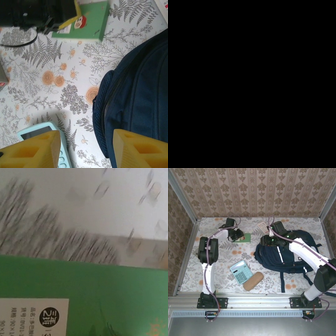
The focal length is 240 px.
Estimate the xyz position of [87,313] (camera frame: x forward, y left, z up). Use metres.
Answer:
(0.089, -0.001, -0.023)

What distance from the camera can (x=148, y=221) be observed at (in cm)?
11.8

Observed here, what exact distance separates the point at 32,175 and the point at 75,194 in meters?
0.018

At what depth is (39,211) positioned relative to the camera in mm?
96

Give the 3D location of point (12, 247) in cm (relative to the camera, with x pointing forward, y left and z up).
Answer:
(9.2, 2.6, 0.2)

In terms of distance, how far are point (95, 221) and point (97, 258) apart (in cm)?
1.6

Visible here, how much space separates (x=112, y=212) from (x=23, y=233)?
0.040m

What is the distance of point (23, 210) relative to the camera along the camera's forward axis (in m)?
0.093

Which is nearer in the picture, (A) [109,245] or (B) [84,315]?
(B) [84,315]

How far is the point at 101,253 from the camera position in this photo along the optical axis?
108 millimetres

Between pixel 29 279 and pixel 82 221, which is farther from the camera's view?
pixel 82 221

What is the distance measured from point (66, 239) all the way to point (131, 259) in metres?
0.034

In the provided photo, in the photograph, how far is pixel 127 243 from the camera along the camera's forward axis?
113mm

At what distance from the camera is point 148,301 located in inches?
3.92

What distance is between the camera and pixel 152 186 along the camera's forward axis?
118 millimetres

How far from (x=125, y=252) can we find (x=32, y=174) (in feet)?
0.170

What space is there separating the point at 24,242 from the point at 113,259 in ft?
0.130

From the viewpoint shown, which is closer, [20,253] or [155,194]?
[20,253]

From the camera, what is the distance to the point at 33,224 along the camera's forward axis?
95 mm

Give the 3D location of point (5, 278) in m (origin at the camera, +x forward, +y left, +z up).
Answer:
(0.078, 0.024, -0.008)

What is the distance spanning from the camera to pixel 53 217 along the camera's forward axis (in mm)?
98
